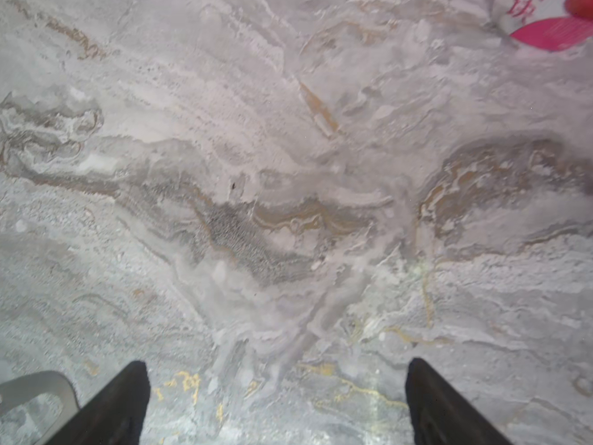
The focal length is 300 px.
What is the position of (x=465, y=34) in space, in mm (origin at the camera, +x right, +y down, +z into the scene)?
(128, -134, 233)

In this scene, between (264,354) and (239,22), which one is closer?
(264,354)

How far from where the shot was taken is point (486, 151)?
0.225m

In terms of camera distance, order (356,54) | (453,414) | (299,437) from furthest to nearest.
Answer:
(356,54) → (299,437) → (453,414)

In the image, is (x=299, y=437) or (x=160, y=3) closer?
(x=299, y=437)

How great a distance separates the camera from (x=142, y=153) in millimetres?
237

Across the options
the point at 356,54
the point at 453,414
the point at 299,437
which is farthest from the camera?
the point at 356,54

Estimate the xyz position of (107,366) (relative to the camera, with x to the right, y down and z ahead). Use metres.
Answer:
(-0.144, 0.102, 0.224)

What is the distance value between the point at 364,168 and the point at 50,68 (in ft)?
0.943

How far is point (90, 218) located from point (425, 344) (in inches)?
10.53

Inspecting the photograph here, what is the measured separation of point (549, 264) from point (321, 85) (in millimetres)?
196

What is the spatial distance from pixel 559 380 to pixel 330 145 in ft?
0.674

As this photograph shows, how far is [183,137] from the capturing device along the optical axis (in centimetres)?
23.6

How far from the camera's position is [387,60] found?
234 millimetres

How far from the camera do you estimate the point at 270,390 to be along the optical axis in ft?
0.714

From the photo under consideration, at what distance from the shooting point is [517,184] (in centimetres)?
22.2

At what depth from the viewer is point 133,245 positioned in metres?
0.231

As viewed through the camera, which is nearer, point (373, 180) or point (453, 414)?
point (453, 414)

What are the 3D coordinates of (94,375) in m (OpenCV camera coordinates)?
(-0.154, 0.108, 0.224)

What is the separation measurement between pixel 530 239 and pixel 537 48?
13.0 cm

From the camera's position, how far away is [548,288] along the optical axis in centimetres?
21.6

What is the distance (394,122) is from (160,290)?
0.214 meters

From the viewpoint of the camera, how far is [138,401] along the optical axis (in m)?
0.091
